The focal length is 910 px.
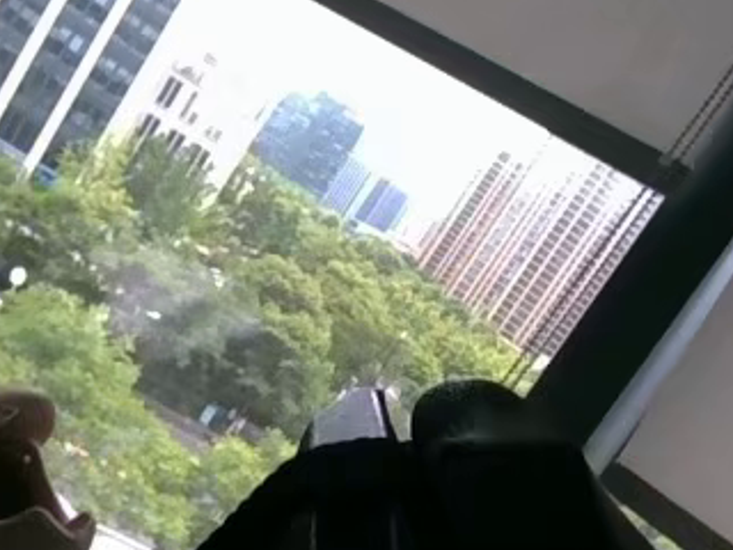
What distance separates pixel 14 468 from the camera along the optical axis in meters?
0.489

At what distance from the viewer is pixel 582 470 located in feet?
0.248

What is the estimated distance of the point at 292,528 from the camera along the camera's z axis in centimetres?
7.0

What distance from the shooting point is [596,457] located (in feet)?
2.010
